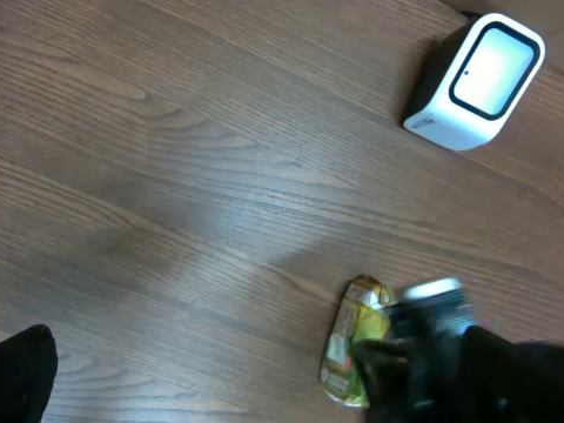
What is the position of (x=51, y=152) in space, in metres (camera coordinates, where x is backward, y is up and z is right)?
(-0.369, 0.061, -0.235)

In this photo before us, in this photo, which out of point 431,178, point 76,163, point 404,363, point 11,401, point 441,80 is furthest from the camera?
point 431,178

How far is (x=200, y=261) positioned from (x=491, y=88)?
359 mm

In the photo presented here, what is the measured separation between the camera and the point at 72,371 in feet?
1.25

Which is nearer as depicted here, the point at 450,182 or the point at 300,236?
the point at 300,236

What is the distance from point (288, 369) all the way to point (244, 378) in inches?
2.03

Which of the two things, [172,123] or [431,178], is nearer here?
[172,123]

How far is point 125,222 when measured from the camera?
390mm

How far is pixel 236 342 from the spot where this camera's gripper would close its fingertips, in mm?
352

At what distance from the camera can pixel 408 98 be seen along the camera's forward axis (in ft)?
1.55

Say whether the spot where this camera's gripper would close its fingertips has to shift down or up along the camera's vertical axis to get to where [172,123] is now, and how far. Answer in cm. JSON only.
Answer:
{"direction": "up", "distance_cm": 12.8}

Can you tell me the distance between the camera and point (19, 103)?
0.36 meters

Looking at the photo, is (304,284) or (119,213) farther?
(304,284)

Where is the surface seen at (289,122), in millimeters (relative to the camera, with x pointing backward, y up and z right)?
(-435, 100, 8)

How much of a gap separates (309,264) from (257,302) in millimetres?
73

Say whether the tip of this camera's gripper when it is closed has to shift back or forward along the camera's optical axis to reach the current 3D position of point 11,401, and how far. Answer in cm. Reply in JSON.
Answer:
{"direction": "back", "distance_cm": 2.2}

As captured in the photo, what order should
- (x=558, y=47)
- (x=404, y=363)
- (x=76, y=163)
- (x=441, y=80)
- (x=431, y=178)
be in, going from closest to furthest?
(x=404, y=363) < (x=76, y=163) < (x=441, y=80) < (x=431, y=178) < (x=558, y=47)

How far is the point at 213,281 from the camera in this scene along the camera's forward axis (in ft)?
1.37

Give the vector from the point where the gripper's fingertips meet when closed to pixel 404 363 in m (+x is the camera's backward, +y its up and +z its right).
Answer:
(-0.201, -0.081, 0.101)

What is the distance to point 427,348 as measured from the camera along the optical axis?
260 mm

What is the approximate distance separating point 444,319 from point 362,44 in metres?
0.33

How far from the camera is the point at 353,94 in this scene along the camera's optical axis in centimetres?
45.4

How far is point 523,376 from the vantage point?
7.0 cm

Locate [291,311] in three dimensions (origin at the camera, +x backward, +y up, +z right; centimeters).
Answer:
(-44.2, -11.6, 1.1)

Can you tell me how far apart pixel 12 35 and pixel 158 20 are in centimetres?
14.4

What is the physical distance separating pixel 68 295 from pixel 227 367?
0.616 feet

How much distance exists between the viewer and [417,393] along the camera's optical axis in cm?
26.8
